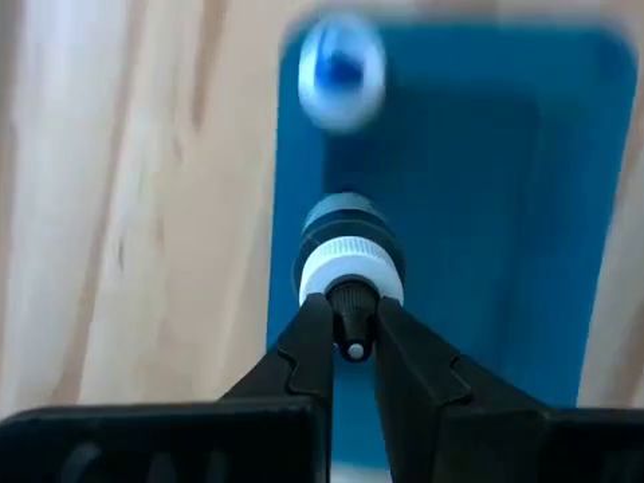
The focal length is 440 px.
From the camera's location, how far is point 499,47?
0.694 feet

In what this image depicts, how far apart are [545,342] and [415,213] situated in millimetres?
103

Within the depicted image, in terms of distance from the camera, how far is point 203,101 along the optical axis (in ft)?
0.80

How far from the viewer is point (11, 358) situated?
28.6 cm

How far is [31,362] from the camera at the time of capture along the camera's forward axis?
0.28 metres

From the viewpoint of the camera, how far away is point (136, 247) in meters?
0.26

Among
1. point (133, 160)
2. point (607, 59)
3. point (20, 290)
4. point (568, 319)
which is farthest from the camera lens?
point (20, 290)

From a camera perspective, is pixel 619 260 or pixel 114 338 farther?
pixel 114 338

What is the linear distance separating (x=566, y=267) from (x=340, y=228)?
0.520 feet

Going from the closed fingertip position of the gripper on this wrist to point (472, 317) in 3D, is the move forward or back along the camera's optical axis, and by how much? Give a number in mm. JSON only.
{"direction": "forward", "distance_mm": 130}

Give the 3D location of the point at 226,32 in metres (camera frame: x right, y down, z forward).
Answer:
(-0.052, -0.114, 0.237)

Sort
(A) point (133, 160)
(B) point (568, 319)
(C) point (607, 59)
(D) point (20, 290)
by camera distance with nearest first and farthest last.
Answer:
1. (C) point (607, 59)
2. (B) point (568, 319)
3. (A) point (133, 160)
4. (D) point (20, 290)

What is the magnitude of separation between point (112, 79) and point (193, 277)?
0.404 ft

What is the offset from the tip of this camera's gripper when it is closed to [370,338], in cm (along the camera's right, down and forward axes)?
(0.0, 0.1, -1.2)

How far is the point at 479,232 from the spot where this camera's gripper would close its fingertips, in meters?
0.14

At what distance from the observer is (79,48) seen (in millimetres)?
251

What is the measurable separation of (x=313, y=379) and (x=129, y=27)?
9.93 inches

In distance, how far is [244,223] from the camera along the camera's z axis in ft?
0.82

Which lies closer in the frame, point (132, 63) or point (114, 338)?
point (132, 63)

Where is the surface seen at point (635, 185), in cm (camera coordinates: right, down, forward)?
(15.8, -2.8, 21.7)

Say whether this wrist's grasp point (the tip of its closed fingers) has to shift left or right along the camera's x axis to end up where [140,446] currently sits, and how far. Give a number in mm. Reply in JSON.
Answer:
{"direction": "left", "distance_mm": 25}

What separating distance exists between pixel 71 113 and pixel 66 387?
17.5 centimetres

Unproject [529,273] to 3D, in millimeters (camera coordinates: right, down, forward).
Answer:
(111, 17, 231)

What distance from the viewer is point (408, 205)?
0.755ft

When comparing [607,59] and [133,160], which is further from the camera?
[133,160]

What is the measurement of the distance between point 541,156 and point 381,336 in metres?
0.17

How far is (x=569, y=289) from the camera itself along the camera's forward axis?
0.756 feet
